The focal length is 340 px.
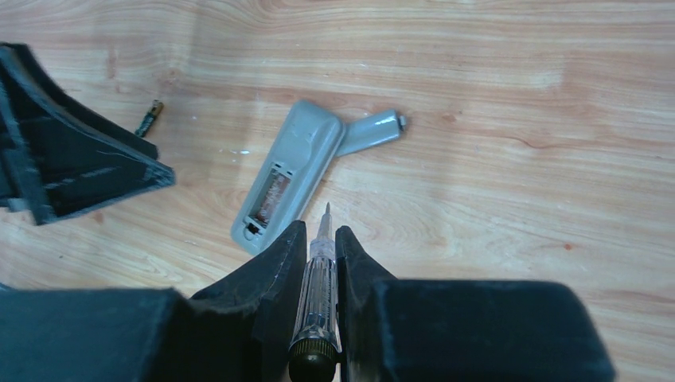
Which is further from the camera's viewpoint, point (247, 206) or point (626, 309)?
point (247, 206)

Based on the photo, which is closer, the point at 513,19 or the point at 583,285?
the point at 583,285

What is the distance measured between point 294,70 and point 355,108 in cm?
6.8

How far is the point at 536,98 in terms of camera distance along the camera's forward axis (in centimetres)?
23.1

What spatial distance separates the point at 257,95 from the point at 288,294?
0.26m

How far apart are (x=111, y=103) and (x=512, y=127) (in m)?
0.40

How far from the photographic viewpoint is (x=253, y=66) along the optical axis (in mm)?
313

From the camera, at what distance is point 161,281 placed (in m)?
0.34

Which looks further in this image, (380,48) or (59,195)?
(380,48)

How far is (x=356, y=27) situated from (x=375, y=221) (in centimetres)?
15.9

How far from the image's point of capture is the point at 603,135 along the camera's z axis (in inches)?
8.51

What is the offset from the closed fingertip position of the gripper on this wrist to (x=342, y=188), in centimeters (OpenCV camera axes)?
(1.3, -1.9, 12.6)

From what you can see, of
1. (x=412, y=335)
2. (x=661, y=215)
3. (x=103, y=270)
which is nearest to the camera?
(x=412, y=335)

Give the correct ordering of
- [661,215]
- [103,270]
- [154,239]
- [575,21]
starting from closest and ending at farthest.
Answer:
[661,215], [575,21], [154,239], [103,270]

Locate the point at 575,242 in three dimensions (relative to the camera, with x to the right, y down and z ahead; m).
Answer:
(0.156, 0.034, 0.218)

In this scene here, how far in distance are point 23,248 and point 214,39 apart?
1.161 feet

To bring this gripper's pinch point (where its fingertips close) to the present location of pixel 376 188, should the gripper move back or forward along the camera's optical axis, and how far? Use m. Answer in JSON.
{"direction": "forward", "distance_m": 0.116}

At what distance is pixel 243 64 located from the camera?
31.7cm

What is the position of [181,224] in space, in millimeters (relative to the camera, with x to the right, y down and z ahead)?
(-149, 35, 331)

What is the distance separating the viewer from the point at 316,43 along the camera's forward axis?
0.957 ft

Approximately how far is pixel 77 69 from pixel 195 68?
179 mm

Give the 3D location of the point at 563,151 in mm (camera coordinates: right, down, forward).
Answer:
(152, -25, 223)

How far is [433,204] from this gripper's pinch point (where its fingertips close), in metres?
0.13

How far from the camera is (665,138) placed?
20.5cm

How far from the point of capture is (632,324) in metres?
0.20

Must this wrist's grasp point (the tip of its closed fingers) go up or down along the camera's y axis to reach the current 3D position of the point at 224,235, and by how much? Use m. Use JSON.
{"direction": "down", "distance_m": 0.024}

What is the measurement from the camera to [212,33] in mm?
332
